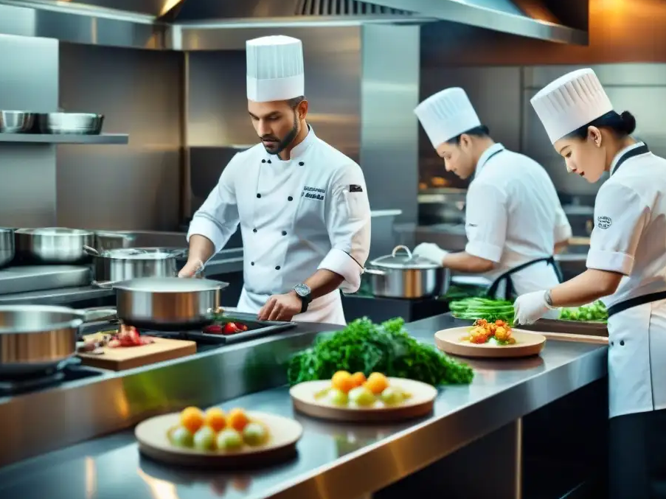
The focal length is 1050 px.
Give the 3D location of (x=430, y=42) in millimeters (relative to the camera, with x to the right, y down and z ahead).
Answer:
(645, -1374, 6926)

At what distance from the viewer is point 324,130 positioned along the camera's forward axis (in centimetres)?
579

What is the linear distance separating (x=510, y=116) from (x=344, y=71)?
147 cm

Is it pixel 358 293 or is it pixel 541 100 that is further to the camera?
pixel 358 293

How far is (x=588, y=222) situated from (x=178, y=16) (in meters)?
2.80

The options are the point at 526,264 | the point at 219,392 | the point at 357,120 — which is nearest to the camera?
the point at 219,392

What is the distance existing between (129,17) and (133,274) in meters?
2.42

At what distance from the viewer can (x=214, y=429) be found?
1999 millimetres

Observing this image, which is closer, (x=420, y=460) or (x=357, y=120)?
(x=420, y=460)

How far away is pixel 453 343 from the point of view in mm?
3112

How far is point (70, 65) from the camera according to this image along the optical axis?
558 cm

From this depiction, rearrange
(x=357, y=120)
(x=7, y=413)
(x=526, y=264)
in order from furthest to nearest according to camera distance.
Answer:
1. (x=357, y=120)
2. (x=526, y=264)
3. (x=7, y=413)

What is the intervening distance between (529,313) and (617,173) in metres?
0.53

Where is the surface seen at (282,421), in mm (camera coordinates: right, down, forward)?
(-103, 354, 2151)

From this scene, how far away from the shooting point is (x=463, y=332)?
330 centimetres

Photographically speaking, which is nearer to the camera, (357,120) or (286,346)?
(286,346)

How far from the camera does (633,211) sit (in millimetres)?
3121

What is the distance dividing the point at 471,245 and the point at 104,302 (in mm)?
1580

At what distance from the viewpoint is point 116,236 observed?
15.1 feet

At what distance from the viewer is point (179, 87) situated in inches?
251

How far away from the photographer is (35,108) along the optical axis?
5.02m

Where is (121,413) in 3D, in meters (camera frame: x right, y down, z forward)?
(-0.45, 0.35, 2.21)

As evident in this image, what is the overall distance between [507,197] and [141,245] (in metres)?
2.08
